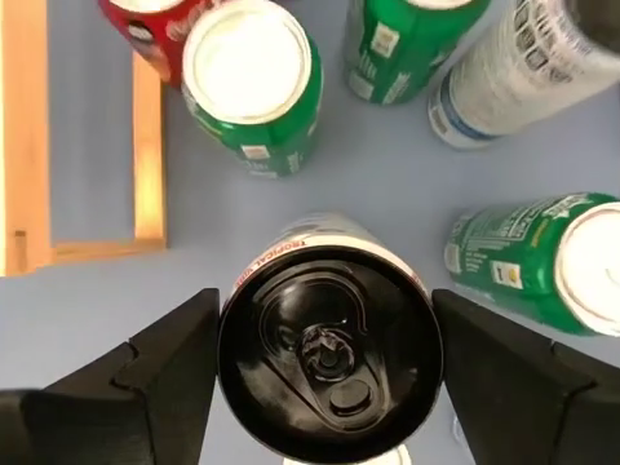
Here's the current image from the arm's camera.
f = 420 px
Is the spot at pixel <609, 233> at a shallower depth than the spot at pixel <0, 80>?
No
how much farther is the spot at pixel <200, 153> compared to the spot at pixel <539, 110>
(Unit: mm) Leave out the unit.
90
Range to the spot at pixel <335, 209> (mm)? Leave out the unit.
294
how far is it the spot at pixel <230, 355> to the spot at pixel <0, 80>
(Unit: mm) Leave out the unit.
116
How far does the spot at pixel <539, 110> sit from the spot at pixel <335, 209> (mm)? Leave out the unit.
136
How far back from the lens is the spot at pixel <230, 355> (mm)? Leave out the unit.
98
